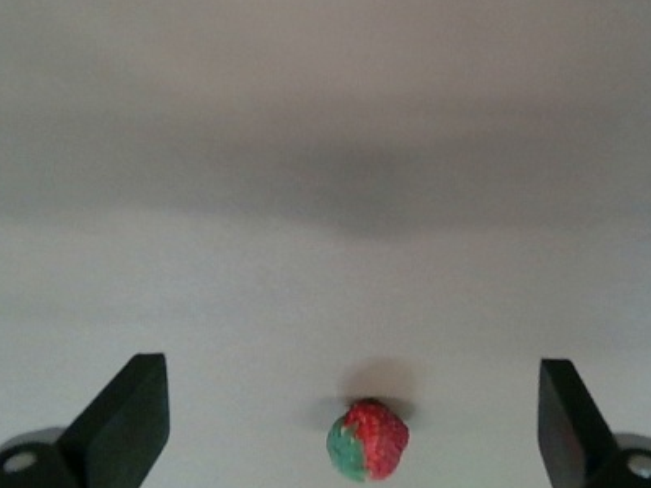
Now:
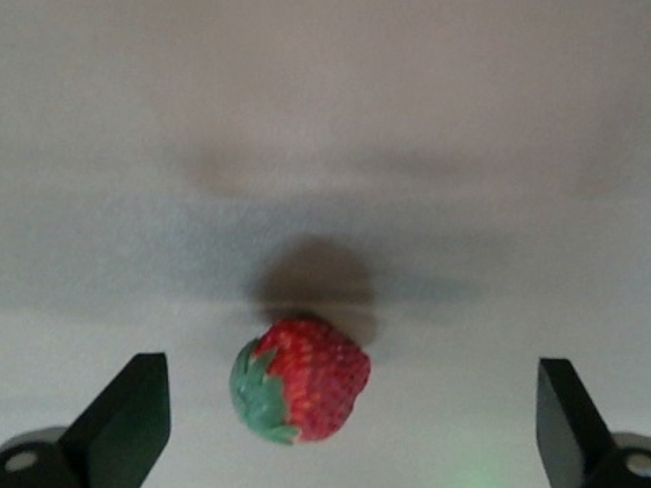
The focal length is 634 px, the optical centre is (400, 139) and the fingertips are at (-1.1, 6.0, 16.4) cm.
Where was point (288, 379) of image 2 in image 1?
[365, 441]
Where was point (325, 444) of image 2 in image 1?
[383, 481]
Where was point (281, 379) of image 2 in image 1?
[361, 441]
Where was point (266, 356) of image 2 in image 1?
[352, 426]
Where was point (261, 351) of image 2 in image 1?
[348, 424]
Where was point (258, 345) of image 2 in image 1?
[345, 420]
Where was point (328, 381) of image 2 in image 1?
[388, 442]
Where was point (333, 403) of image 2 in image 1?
[390, 456]
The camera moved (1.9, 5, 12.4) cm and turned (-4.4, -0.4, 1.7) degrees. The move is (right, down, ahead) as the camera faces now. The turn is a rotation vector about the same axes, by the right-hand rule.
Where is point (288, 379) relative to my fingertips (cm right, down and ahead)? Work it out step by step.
Same point in image 1: (365, 441)
Lens distortion: small
Without the rotation = (365, 441) rotated by (4.4, 0.4, -1.7) degrees = (378, 384)
Disparity in x = 378 − 288 = 90 px
Pixels from centre = 378 − 400 = -22 px
Depth = (focal length × move right − pixels from centre × move ahead) ÷ disparity = (634 × 1.9 − (-22) × 12.4) ÷ 90 = (1204.6 − (-272.8)) ÷ 90 = 1477.4 ÷ 90 = 16.4 cm
Right of the camera = (x − centre x) × depth ÷ focal length = (288 − 400) × 16.4 ÷ 634 = -2.9 cm
Down from the camera = (y − centre y) × depth ÷ focal length = (379 − 139) × 16.4 ÷ 634 = 6.2 cm
Offset = (right, down, depth) − fingertips = (-2.9, 6.2, 16.4) − (-1.1, 6.0, 16.4) = (-1.8, 0.2, 0.0) cm
Between the fingers? yes
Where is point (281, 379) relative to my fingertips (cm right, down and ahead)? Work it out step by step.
Same point in image 1: (361, 441)
Lens distortion: small
Without the rotation = (361, 441) rotated by (4.4, 0.4, -1.7) degrees = (375, 384)
Disparity in x = 375 − 281 = 94 px
Pixels from centre = 375 − 400 = -25 px
Depth = (focal length × move right − pixels from centre × move ahead) ÷ disparity = (634 × 1.9 − (-25) × 12.4) ÷ 94 = (1204.6 − (-310)) ÷ 94 = 1514.6 ÷ 94 = 16.1 cm
Right of the camera = (x − centre x) × depth ÷ focal length = (281 − 400) × 16.1 ÷ 634 = -3.0 cm
Down from the camera = (y − centre y) × depth ÷ focal length = (379 − 139) × 16.1 ÷ 634 = 6.1 cm
Offset = (right, down, depth) − fingertips = (-3.0, 6.1, 16.1) − (-1.1, 6.0, 16.4) = (-1.9, 0.1, -0.3) cm
Between the fingers? yes
